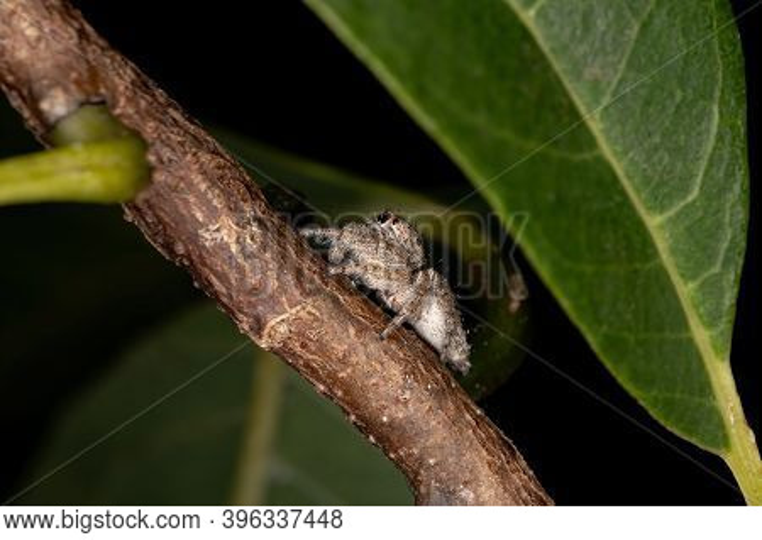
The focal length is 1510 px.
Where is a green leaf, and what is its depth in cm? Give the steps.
Location: (209, 432)
Opposite edges: (60, 425), (398, 473)
Size in the image = √((398 - 60)² + (473 - 425)²) = 341 px
Real size ≈ 1.5 cm
Depth = focal length × real size / size in the image = 1510 × 1.5 / 341 = 6.6 cm
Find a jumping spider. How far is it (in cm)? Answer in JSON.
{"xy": [398, 280], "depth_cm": 5.6}
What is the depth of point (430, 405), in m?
0.045
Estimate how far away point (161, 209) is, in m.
0.041
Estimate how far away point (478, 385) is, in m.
0.050
